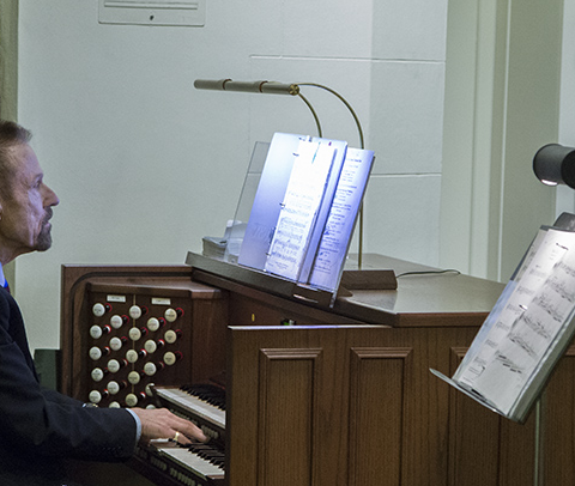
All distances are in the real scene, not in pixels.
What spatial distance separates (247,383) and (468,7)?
609 cm

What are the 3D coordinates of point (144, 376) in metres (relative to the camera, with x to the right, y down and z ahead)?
(-0.37, 0.34, 6.81)

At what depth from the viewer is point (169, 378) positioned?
6.81 m

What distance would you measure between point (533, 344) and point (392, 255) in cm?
395

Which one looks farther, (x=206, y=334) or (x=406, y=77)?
(x=406, y=77)

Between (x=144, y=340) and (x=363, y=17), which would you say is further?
(x=363, y=17)

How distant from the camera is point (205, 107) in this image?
7.96 metres

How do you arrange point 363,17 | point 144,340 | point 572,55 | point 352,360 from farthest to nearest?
point 572,55, point 363,17, point 144,340, point 352,360

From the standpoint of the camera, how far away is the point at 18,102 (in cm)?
767

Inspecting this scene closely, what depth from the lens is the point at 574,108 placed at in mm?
10344

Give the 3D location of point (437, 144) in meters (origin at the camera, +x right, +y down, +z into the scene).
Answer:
(0.47, -0.31, 8.32)

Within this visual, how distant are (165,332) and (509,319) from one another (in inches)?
92.8

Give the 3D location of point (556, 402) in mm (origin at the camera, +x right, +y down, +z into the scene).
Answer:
(522, 311, 5193)

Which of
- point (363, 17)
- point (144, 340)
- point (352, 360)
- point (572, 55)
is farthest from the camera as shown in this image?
point (572, 55)

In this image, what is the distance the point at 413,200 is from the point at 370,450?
3.25 m

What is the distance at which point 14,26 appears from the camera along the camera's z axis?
25.1 feet

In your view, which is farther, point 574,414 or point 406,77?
point 406,77

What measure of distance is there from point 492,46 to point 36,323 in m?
3.65

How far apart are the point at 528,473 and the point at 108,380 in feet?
6.09

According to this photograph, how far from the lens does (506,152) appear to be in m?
10.9

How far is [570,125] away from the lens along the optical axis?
10351 millimetres

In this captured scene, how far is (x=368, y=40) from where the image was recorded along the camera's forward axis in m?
8.04

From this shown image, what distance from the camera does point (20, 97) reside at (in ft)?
25.2
